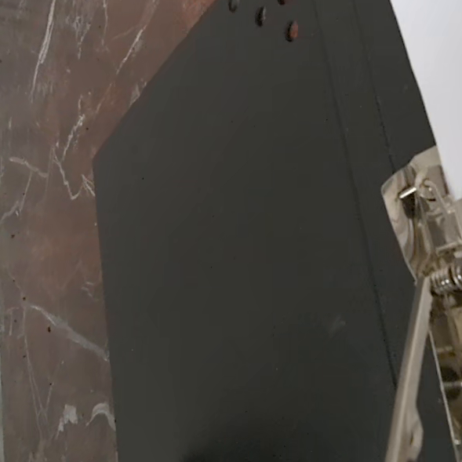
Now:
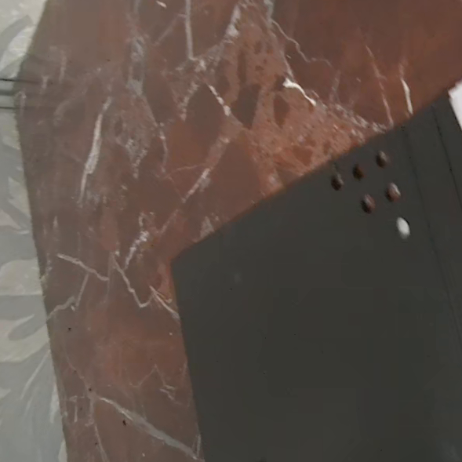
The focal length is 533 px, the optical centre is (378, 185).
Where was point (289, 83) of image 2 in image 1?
out of view
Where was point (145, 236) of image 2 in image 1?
[82, 120]
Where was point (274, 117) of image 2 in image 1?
out of view
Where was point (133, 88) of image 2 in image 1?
out of view
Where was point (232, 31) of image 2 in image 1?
out of view
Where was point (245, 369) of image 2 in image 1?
[156, 247]
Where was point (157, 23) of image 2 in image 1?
out of view
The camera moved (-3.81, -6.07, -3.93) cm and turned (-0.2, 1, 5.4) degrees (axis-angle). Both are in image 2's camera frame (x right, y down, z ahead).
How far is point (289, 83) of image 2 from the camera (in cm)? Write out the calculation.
Same point in image 1: out of view, so can't triangulate
Depth ~ 27.6 cm
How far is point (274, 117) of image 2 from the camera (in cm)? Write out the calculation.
Same point in image 1: out of view, so can't triangulate
Depth ~ 28.7 cm
